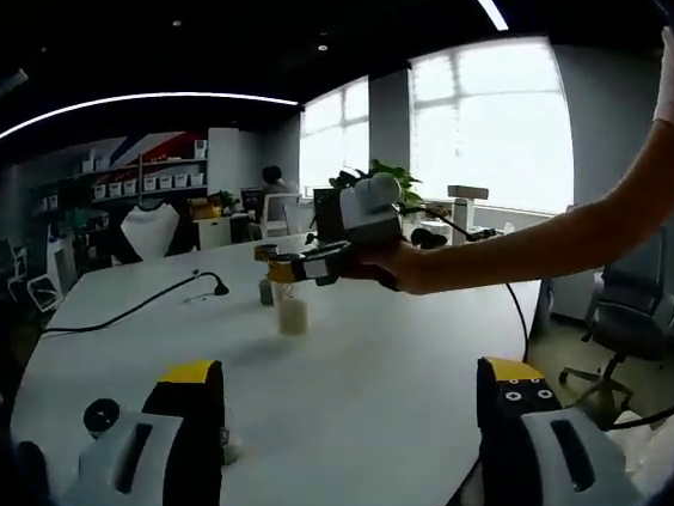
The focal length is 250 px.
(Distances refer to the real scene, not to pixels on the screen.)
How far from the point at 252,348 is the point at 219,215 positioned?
2.741 metres

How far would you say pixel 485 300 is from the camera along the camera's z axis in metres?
0.484

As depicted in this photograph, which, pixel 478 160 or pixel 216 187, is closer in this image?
pixel 478 160

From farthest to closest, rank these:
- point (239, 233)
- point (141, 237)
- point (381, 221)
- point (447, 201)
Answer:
point (239, 233)
point (447, 201)
point (141, 237)
point (381, 221)

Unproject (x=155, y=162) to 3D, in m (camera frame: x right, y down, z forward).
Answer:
(-3.463, -1.695, 3.623)

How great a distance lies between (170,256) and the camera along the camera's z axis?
0.932 m

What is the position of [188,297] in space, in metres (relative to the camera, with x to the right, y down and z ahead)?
(-0.364, 0.107, 0.529)

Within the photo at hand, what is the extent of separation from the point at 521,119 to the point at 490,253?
2278 mm

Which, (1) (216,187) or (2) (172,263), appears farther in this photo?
(1) (216,187)

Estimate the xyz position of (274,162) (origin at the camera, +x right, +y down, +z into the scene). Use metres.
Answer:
(-1.314, -1.867, 4.851)

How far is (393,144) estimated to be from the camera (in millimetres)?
2645

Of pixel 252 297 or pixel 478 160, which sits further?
pixel 478 160

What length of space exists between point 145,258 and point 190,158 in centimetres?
426.2

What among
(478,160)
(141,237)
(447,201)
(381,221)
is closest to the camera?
(381,221)

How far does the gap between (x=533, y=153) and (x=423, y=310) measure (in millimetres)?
2066

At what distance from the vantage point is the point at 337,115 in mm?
3354

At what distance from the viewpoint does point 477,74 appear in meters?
1.724

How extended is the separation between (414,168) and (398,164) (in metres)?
0.193

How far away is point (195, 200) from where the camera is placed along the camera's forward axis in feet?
8.752

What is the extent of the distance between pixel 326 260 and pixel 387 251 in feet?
0.227

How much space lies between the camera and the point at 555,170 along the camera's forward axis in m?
1.398

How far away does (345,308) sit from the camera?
0.496 m

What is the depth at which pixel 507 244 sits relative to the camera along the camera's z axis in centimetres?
21.7
